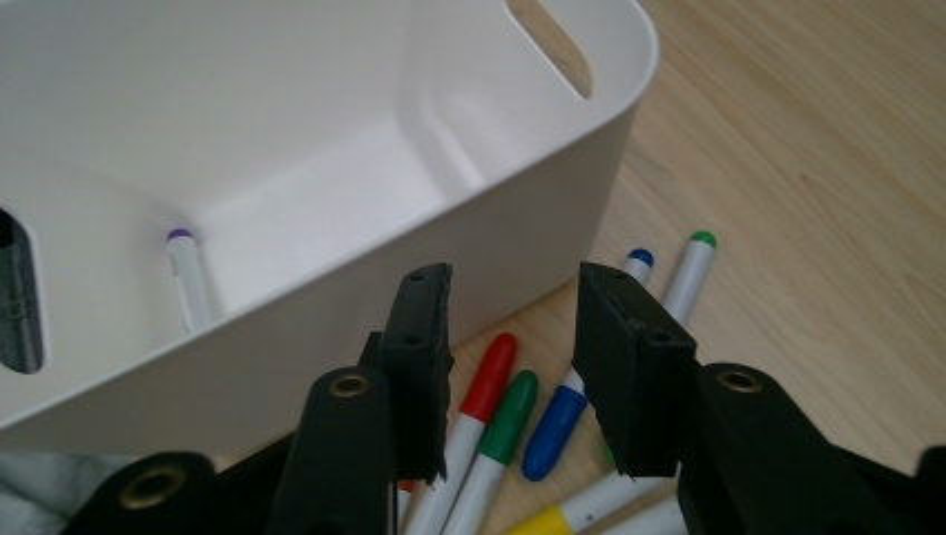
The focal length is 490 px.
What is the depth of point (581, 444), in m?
0.242
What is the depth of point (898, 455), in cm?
22.6
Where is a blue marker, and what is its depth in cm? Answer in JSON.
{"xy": [565, 406], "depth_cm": 23.5}
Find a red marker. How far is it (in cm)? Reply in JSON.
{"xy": [480, 402], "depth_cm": 24.2}
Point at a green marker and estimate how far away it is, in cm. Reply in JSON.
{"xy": [503, 431], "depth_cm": 23.6}
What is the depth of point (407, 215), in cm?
30.0
